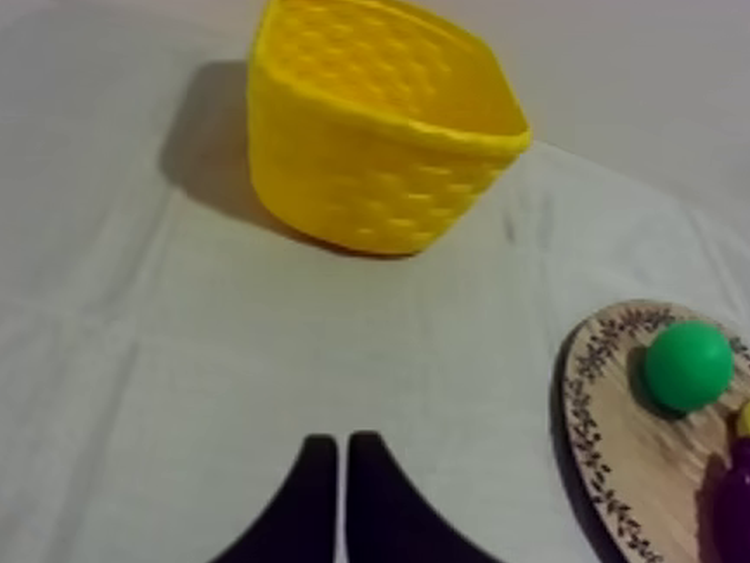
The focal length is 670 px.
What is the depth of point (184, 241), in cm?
41.8
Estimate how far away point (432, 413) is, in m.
0.381
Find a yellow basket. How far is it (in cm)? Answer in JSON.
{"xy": [388, 127], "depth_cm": 36.9}
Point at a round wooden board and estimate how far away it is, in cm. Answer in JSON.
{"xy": [650, 456], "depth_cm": 40.6}
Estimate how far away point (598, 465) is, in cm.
37.8
